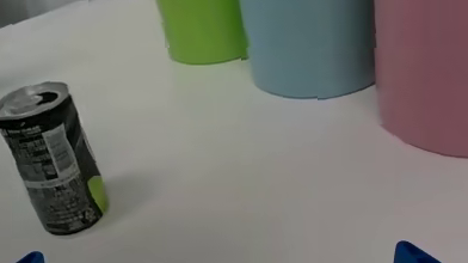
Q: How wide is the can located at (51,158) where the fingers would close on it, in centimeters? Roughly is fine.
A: ~5 centimeters.
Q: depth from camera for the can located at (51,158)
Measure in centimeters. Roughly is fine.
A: ~31 centimeters.
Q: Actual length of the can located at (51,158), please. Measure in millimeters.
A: ~112 millimeters.
